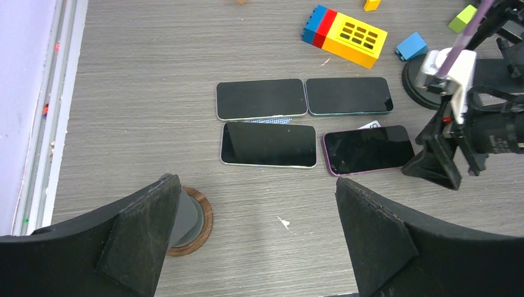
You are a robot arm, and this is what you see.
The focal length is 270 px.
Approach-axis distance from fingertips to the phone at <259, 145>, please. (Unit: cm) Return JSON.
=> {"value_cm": 18.8}
